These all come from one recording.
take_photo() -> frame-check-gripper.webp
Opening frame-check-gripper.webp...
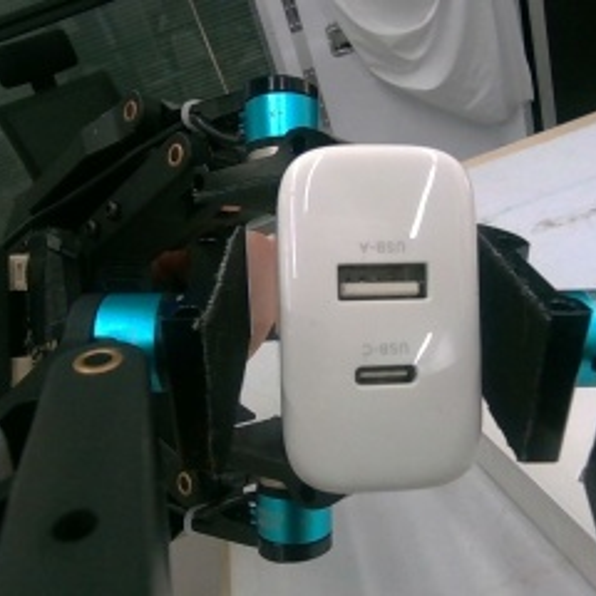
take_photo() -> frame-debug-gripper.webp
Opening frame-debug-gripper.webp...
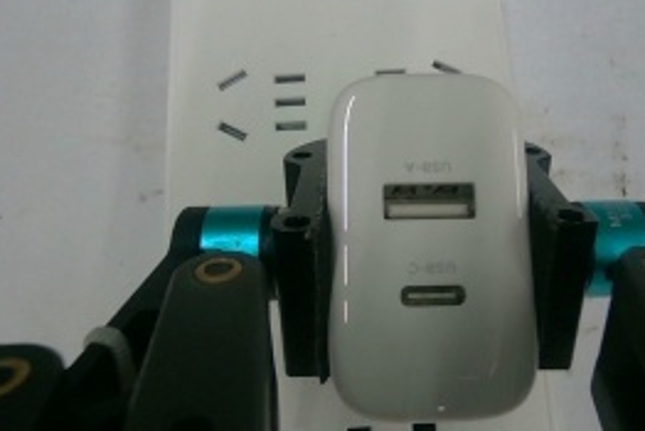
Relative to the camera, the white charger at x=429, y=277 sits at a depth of 0.092 m.
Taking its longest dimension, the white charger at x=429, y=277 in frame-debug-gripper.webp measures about 0.062 m.
